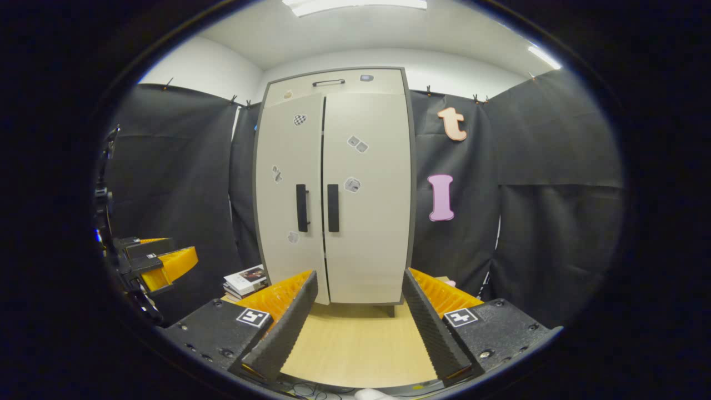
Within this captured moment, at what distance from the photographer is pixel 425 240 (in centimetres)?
104.0

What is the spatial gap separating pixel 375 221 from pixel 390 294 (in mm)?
308

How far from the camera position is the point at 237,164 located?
3.226 ft

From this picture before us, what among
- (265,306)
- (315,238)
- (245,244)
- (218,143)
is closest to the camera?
(265,306)

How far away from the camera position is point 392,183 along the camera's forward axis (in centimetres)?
48.3

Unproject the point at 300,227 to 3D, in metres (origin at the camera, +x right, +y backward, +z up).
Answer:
(-0.156, -0.463, -0.072)

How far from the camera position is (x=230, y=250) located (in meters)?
0.981

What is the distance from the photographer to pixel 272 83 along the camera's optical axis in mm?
479

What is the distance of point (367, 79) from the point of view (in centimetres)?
46.3

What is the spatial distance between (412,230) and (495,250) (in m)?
0.965

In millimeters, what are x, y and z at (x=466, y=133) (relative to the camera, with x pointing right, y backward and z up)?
(724, -923, 529)

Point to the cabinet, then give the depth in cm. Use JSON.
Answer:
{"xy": [367, 239], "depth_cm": 50.0}

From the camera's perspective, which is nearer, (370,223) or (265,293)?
(265,293)

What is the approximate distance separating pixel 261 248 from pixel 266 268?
0.089 meters

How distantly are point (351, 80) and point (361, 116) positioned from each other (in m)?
0.193

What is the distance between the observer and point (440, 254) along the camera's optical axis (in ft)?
3.390

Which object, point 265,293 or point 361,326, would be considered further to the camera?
point 361,326

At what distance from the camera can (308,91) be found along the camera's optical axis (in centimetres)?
48.1
